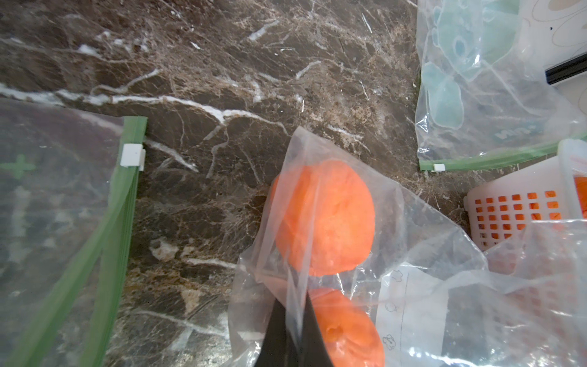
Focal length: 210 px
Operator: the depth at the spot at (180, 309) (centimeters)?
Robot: 13.7
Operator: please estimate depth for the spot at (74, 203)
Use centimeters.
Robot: 12.3
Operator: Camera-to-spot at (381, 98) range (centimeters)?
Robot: 26.0
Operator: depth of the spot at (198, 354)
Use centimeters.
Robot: 13.7
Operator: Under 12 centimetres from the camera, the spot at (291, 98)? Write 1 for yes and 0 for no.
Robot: 0
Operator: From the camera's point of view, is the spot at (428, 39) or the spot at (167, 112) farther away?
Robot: spot at (428, 39)
